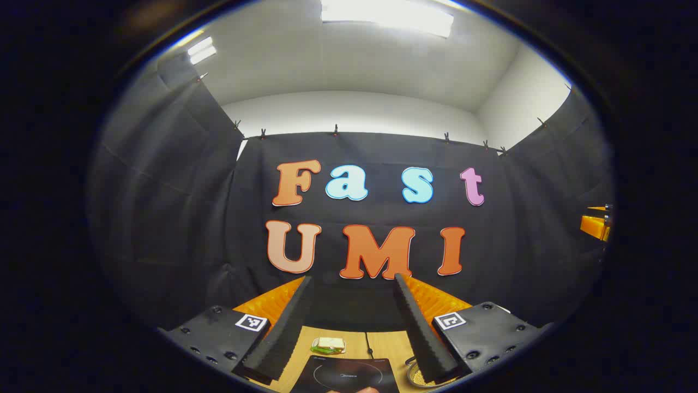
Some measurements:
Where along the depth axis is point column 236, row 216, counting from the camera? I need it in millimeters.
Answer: 814 millimeters
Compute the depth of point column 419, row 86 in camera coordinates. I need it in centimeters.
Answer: 181.8 centimeters
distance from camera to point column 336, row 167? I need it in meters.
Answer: 0.909 meters
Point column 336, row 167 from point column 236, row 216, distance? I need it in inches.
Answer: 25.0 inches
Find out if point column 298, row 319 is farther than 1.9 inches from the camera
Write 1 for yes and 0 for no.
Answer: 1
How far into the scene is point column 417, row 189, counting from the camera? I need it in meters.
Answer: 0.832 meters
